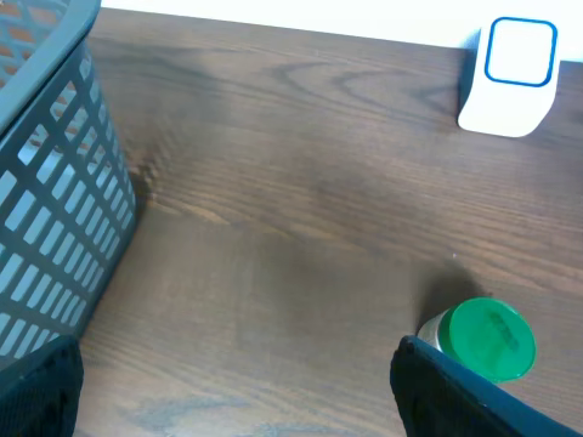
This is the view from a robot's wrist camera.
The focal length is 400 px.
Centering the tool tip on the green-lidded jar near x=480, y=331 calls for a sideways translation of 20.1 cm right.
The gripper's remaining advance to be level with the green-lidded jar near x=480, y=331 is 17.5 cm.
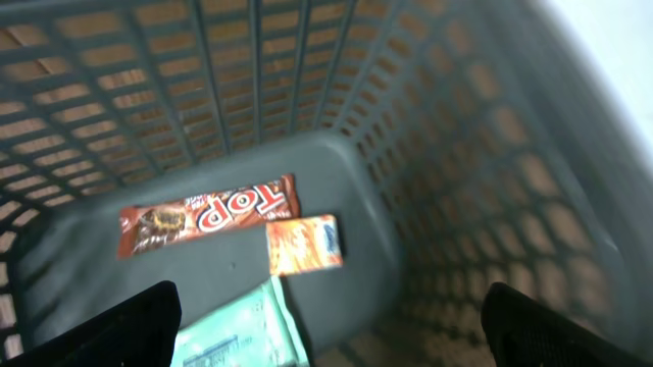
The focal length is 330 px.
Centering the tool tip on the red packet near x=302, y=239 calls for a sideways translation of 2.8 cm left.
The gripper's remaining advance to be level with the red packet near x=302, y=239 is 21.7 cm.
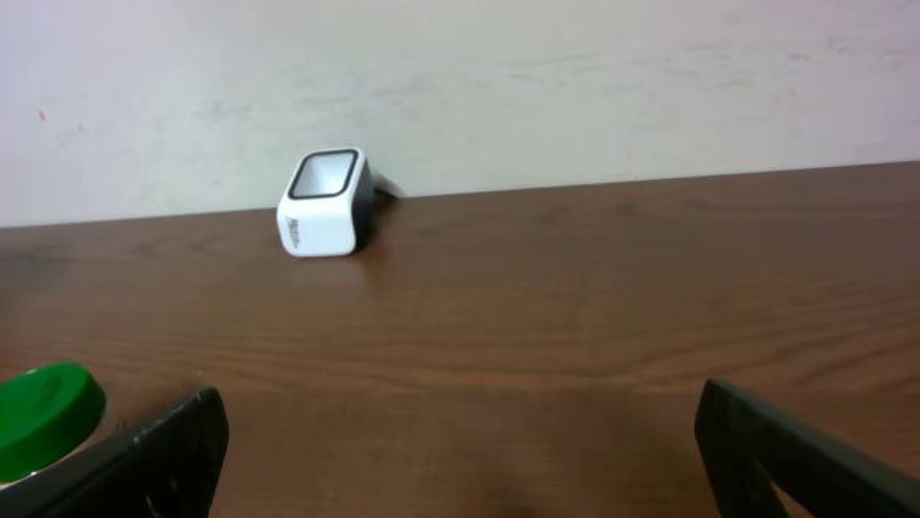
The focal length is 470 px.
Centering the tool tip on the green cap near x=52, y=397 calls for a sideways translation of 22.4 cm left.
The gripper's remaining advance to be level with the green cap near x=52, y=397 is 12.7 cm.
